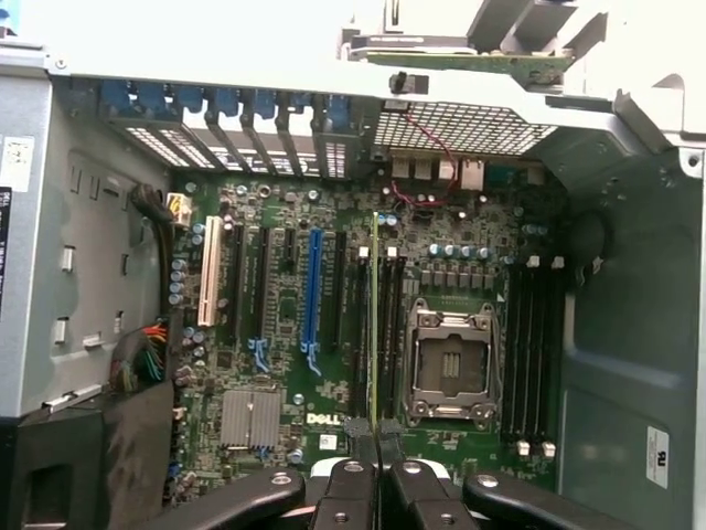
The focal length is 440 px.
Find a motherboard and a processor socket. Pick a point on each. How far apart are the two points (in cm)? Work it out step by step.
Motherboard: pixel (337, 300), depth: about 34.8 cm
Processor socket: pixel (447, 378), depth: about 35.2 cm
Difference in the image plane: about 10.9 cm
Depth difference = 35.2 - 34.8 = 0.4 cm
Total distance = sqrt(difference in the image plane^2 + depth difference^2) = sqrt(10.9^2 + 0.4^2) = 10.9 cm
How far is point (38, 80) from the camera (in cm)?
21.0
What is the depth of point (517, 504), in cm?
8.2
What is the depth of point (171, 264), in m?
0.351
